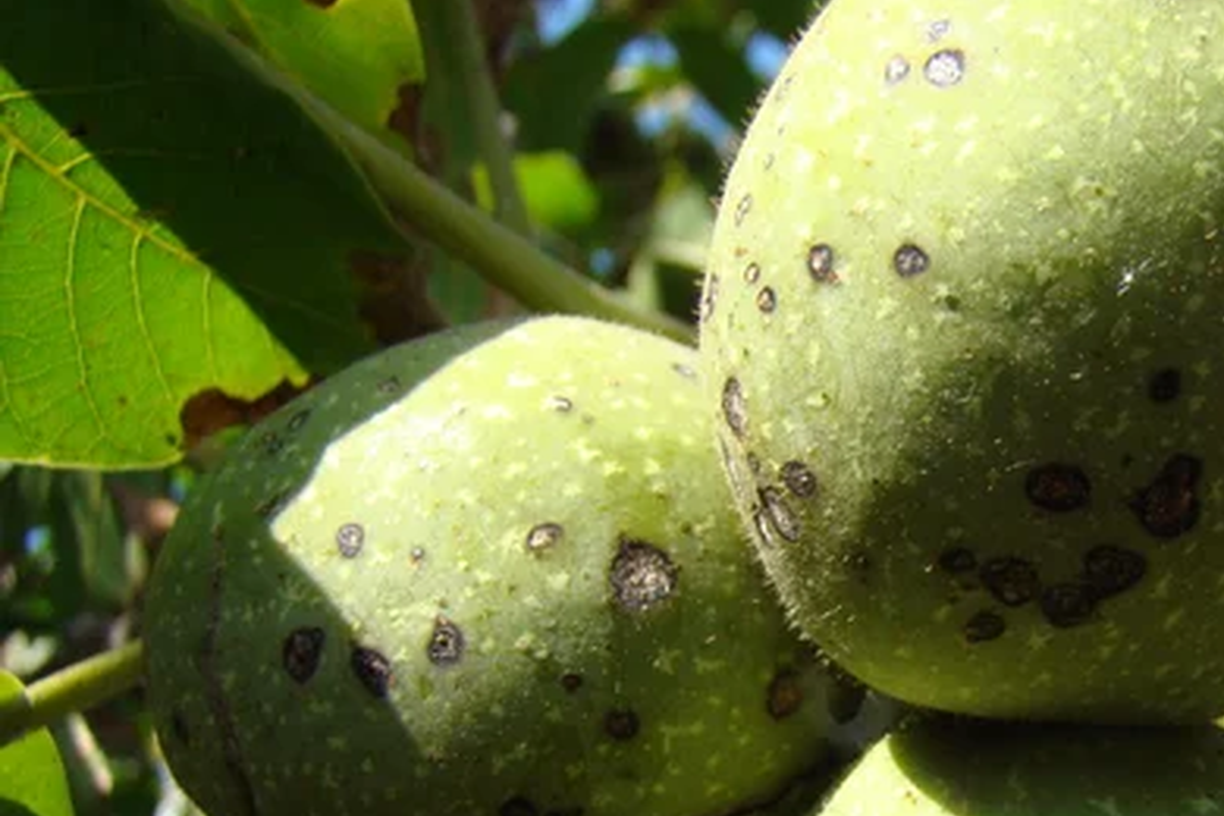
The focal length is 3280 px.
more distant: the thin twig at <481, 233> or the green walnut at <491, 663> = the thin twig
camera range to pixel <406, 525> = 199 mm
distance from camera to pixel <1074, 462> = 184 mm
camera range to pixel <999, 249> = 182 mm
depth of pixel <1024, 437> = 184 mm
